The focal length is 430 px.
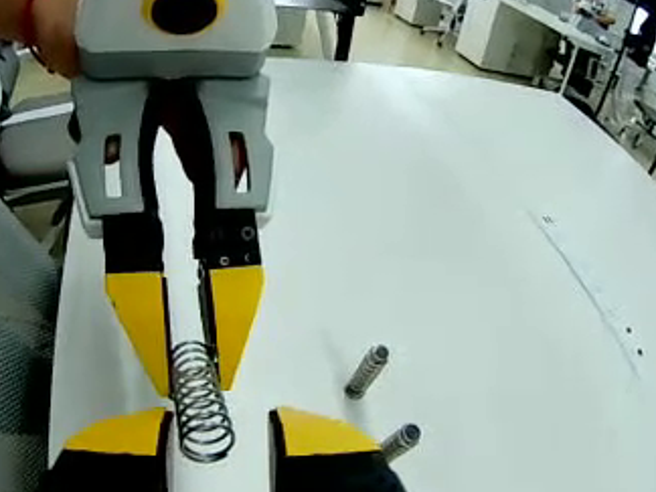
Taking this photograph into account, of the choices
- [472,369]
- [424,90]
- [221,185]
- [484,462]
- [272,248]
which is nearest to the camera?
[221,185]

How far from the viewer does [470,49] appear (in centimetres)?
355.4

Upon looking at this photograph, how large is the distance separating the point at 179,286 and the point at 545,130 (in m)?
0.81

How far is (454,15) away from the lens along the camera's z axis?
3.69 m

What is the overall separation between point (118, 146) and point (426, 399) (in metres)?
0.29

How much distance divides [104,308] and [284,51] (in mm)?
2946

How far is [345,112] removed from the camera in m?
0.64

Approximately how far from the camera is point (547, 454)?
1.000ft

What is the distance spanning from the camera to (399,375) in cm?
33.5

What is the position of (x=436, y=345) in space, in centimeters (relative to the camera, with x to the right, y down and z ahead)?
(9.8, 8.6, 36.4)

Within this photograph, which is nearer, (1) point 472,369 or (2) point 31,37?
(2) point 31,37

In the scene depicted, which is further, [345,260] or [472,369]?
[345,260]

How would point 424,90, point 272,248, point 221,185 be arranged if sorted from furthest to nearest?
point 424,90 > point 272,248 > point 221,185

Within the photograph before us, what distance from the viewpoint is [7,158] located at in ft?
2.52

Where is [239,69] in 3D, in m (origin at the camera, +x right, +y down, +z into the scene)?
(-0.034, -0.073, 0.163)

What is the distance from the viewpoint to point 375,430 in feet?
0.97

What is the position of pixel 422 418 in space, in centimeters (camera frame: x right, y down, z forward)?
(7.8, 13.2, 31.1)

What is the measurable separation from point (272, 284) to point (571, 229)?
45.4 cm

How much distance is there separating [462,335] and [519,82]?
410.3 cm

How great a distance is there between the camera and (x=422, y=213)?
19.42 inches

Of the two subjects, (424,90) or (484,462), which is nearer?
(484,462)

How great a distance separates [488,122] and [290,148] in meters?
0.44

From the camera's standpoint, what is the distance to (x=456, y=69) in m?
3.39
